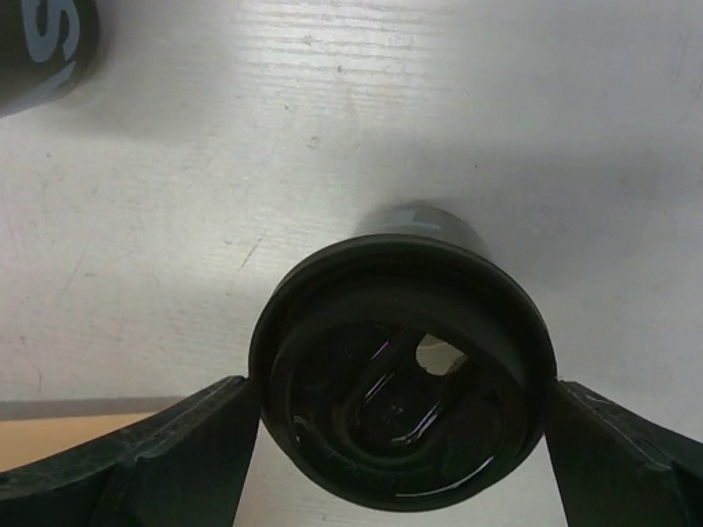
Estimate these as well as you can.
How far does the lidless black cup at (x=405, y=370) sit to either side of the jaws, in centimetres? -> 0.4 cm to the right.
